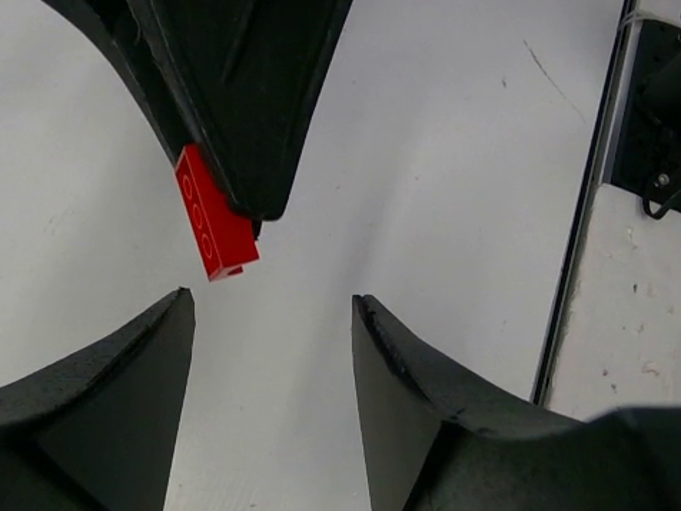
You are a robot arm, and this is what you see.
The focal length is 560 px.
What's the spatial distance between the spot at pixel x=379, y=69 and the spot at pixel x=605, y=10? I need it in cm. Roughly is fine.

25 centimetres

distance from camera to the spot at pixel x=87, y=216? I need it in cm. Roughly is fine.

42 centimetres

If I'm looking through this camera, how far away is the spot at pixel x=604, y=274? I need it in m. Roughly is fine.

0.47 metres

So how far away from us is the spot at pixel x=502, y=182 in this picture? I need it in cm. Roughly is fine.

49 centimetres

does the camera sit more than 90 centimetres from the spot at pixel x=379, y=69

Nope

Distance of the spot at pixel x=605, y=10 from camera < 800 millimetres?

Yep

